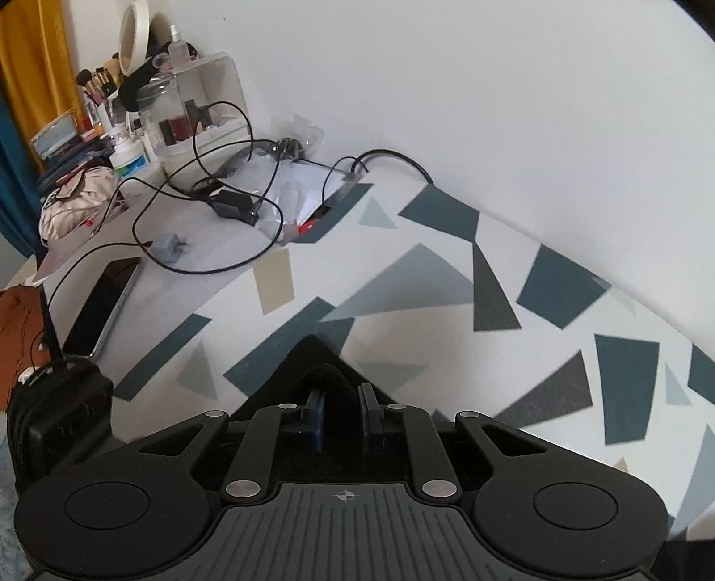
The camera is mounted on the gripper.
| the bedspread located at (447, 313) distance from the patterned bed located at (447, 286) | 37 mm |
| viewer distance to the desk located at (387, 335) | 336 mm |
| depth at the phone located at (103, 304) | 390 mm |
| straight-line distance pixel (367, 371) to the phone located at (103, 304) | 374 mm |
| distance camera to the bedspread located at (447, 313) | 342 mm |
